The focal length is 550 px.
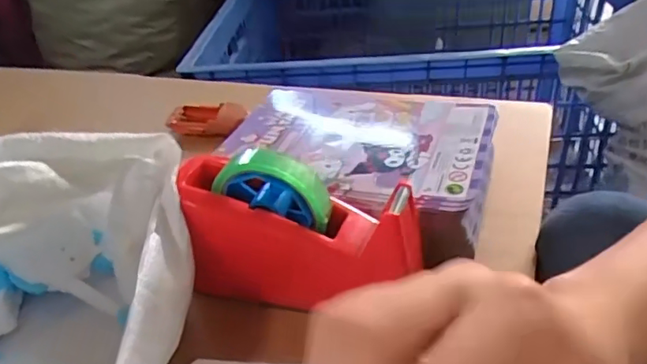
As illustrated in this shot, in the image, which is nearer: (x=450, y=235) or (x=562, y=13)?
(x=450, y=235)

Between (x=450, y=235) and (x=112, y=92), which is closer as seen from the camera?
(x=450, y=235)

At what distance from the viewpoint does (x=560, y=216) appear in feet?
1.439

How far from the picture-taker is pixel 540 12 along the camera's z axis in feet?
4.668

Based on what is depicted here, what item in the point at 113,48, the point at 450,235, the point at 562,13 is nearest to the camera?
the point at 450,235

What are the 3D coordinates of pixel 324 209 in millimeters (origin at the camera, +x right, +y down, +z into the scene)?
(1, 21, 409)

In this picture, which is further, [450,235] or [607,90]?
[607,90]

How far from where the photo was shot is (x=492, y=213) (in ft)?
1.677

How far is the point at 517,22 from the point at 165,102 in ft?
3.257

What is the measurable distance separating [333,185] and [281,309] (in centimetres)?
11.3

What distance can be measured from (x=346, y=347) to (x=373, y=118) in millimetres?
413

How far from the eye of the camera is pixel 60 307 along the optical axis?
44.5 cm

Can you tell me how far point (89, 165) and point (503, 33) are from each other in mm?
1305

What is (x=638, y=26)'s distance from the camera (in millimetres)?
744

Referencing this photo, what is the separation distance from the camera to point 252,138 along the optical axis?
55.4 centimetres

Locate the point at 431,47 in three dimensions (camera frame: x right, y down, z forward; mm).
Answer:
(307, -383, 1571)

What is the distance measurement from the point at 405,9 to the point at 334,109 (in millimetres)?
900

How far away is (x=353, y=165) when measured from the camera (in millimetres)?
497

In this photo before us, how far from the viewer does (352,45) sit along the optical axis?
1.566 meters

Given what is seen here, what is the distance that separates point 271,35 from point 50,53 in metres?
1.093

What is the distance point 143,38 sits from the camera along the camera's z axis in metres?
1.916

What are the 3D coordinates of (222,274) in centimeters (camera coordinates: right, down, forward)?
(-7.9, 7.2, 43.0)

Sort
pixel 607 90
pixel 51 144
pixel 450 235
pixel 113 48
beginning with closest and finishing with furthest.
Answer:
pixel 51 144
pixel 450 235
pixel 607 90
pixel 113 48
